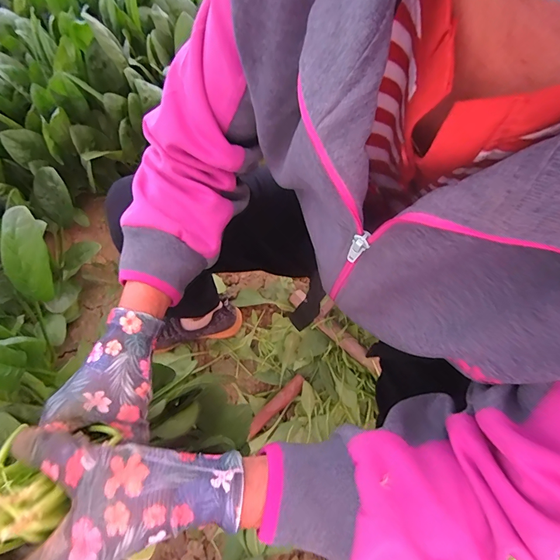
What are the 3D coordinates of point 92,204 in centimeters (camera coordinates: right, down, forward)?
(-45.7, -18.3, 92.0)

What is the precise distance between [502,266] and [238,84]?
0.214 meters

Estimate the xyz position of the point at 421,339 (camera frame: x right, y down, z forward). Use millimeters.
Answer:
(98, 42, 263)

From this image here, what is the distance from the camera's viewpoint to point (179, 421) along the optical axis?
0.376 metres

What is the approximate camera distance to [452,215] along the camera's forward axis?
16.1cm

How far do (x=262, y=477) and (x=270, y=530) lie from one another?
29mm

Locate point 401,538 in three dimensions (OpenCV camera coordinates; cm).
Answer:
(7.2, 15.4, 22.5)

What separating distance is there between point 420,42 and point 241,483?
0.260 m

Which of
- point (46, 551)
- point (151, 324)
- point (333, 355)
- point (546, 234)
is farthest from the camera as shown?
point (333, 355)

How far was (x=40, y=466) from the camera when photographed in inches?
8.56

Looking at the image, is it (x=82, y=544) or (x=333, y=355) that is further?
(x=333, y=355)

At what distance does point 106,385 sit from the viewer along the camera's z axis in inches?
11.31

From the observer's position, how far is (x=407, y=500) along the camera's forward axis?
0.231 m

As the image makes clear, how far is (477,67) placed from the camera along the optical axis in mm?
165

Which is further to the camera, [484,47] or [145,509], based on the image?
[145,509]

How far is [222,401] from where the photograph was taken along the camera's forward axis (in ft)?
1.767

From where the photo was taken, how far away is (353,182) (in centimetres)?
18.1

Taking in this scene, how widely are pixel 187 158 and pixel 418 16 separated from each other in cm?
21.9

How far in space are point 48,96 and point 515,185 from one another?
2.573 feet

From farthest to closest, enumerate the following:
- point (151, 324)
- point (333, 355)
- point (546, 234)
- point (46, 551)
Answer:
point (333, 355), point (151, 324), point (46, 551), point (546, 234)

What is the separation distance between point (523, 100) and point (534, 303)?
0.090 meters

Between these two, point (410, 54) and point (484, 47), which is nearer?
point (484, 47)

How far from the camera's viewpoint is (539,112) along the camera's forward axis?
0.471ft
